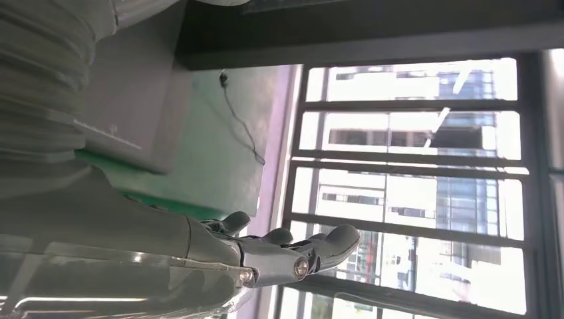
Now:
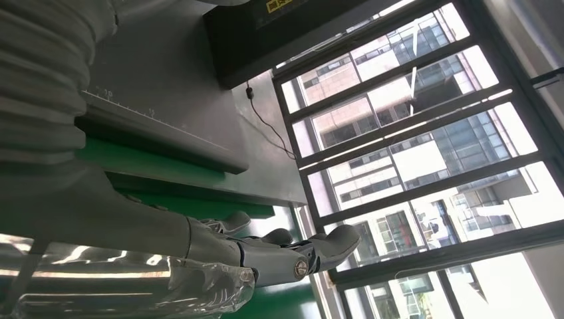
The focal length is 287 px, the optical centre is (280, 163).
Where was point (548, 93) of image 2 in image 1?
[561, 190]
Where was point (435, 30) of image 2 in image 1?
[486, 76]
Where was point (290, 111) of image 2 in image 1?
[308, 99]
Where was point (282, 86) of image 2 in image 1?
[312, 70]
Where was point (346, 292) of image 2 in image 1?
[285, 290]
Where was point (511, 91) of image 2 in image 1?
[528, 173]
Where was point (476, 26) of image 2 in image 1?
[526, 94]
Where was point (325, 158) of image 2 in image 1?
[323, 158]
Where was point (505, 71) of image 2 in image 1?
[531, 149]
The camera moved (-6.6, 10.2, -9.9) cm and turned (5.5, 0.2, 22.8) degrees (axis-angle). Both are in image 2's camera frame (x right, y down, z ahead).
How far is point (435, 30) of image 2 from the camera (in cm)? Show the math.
In image 1: (486, 76)
Lens distortion: small
With the camera's turn undone = (486, 76) rotated by (-5.5, -0.2, -22.8) degrees = (435, 36)
Shift in y = 36 − 30 = 6 px, too small to triangulate
Estimated depth ≈ 224.3 cm
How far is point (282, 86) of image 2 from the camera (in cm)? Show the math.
In image 1: (312, 70)
Lens distortion: small
With the camera's turn undone = (312, 70) rotated by (-5.5, -0.2, -22.8) degrees = (278, 94)
Shift in y = 94 − 86 = 8 px, too small to triangulate
Estimated depth ≈ 280.8 cm
